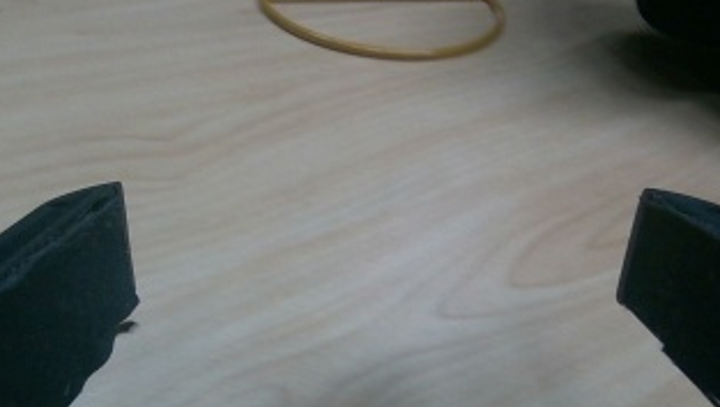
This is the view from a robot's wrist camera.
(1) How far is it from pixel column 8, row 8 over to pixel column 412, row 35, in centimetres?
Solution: 23.2 centimetres.
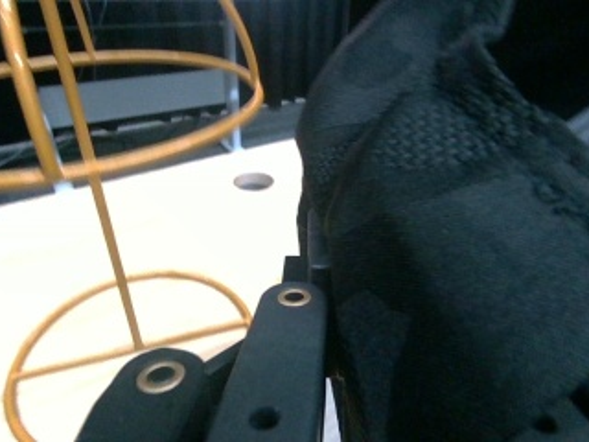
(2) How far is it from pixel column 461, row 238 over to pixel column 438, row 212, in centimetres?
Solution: 0.6 centimetres.
